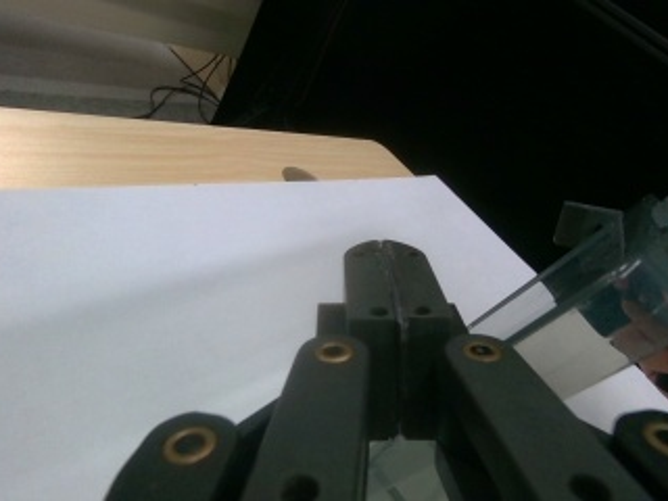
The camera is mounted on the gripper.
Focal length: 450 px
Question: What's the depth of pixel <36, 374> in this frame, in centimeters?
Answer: I'd estimate 17.3 centimeters.

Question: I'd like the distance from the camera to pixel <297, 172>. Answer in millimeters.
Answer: 465 millimeters, roughly.

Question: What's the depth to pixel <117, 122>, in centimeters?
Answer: Pixel <117, 122> sits about 35.7 centimeters away.

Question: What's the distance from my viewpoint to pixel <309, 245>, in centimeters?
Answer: Around 34.0 centimeters.

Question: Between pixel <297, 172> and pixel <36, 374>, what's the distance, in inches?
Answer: Straight line: 12.9 inches.

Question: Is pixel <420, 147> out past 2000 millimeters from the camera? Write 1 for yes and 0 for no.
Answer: 0

